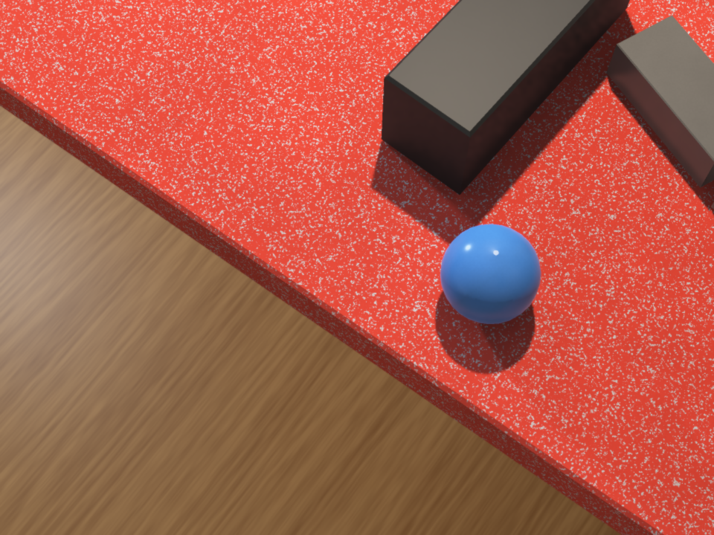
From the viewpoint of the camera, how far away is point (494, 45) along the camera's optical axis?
507 mm

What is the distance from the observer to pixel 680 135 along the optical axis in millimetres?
533

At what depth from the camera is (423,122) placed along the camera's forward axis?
508 mm

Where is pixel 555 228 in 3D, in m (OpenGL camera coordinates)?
(0.091, 0.018, -0.531)

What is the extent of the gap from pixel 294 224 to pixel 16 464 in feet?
3.317

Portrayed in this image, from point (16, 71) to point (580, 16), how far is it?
10.60 inches

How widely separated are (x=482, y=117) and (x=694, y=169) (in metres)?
0.113

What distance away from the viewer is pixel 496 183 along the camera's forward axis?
1.775 ft

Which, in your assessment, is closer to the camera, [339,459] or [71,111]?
[71,111]

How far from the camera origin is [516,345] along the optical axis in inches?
20.00

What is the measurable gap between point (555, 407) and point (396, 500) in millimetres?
942

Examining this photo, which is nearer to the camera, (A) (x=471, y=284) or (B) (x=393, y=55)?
(A) (x=471, y=284)

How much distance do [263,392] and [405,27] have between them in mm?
943

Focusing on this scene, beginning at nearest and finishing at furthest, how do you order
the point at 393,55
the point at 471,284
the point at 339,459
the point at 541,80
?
the point at 471,284
the point at 541,80
the point at 393,55
the point at 339,459

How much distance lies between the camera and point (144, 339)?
4.907 ft

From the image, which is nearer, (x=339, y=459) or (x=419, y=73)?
(x=419, y=73)

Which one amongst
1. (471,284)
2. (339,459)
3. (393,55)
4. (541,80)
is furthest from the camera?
(339,459)

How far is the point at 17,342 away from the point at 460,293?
1120 millimetres

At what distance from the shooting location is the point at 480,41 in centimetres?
50.8

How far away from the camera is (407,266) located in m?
0.523

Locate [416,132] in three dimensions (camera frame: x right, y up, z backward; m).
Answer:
(0.026, 0.060, -0.520)

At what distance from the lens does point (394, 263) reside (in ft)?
1.719

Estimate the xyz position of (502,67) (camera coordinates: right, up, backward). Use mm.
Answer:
(63, 86, -502)
